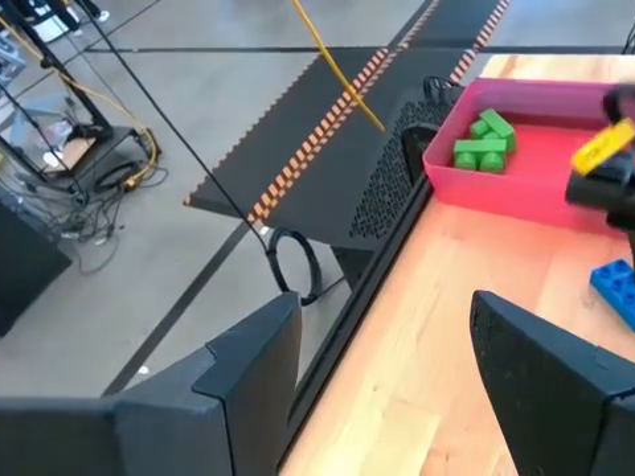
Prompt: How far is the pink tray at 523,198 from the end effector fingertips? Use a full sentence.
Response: The straight-line distance between the gripper tips and the pink tray at 523,198 is 40.0 centimeters.

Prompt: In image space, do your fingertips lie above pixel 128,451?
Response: Yes.

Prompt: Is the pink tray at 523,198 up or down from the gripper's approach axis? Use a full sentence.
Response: To aim directly at the pink tray at 523,198, the end effector must shift, in its own frame, down.

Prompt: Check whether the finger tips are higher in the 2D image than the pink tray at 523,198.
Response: No.

